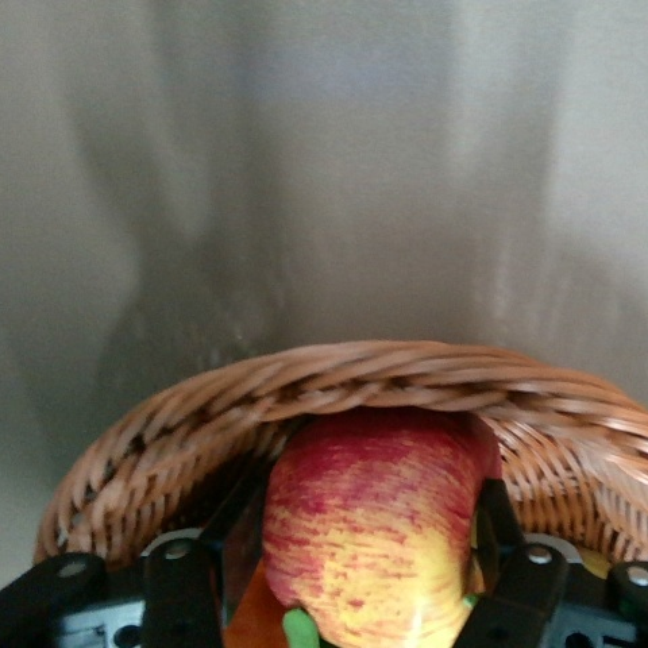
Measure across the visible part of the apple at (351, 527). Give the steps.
True size ≈ 5.5 cm
Opposite edges: (263, 527), (470, 527)
Apparent size = 470 − 263 = 207 px
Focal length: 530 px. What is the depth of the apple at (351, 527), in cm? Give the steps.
Distance = focal length × true size / apparent size = 530 × 5.5 / 207 = 14.1 cm
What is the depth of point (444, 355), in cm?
13.0
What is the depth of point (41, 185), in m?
0.169
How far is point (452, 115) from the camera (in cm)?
15.9
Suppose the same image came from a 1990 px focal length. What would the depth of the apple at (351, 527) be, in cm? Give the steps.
Distance = focal length × true size / apparent size = 1990 × 5.5 / 207 = 52.9 cm
